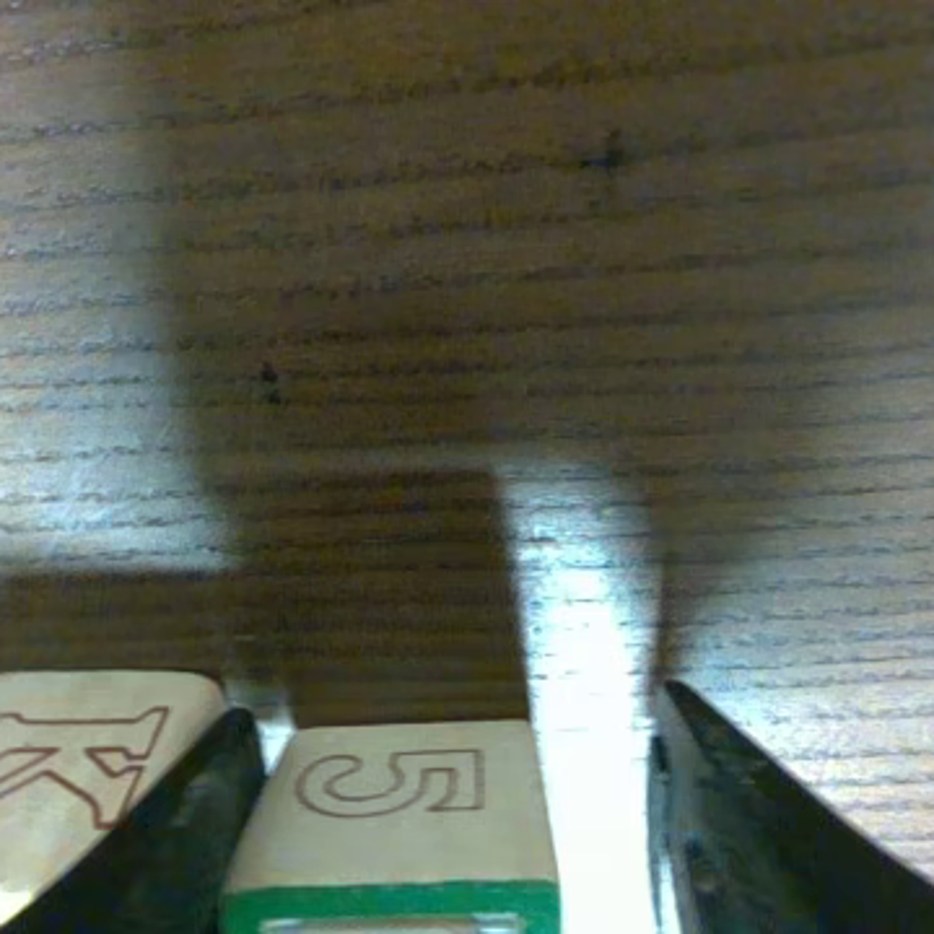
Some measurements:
Q1. So how far away from us is the cube at (395, 841) in this picture?
[A] 17cm
[B] 38cm
[C] 8cm
A1. C

